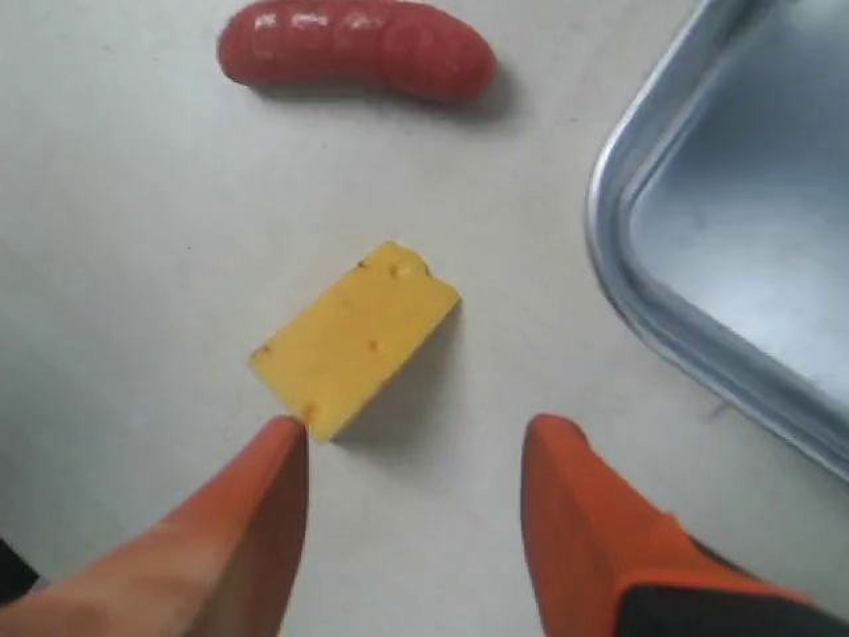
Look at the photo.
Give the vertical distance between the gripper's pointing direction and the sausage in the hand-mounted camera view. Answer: 7.0 cm up
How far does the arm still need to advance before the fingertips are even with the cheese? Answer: 8.6 cm
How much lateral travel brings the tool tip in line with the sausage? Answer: 1.8 cm left
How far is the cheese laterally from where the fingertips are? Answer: 1.9 cm left
